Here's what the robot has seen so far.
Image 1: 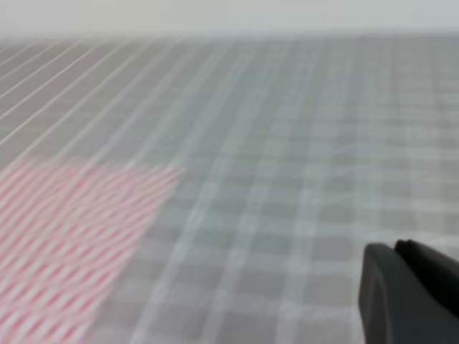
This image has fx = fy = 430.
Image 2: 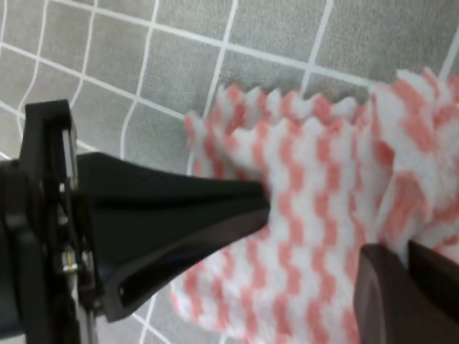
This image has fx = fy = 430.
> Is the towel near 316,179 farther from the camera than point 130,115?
No.
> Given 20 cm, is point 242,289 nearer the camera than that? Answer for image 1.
No.
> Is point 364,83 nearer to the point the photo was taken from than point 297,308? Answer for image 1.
No.
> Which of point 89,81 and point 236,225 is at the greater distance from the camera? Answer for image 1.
point 89,81
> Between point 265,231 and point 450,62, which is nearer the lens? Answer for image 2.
point 450,62
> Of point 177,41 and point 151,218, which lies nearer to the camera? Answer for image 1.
point 151,218
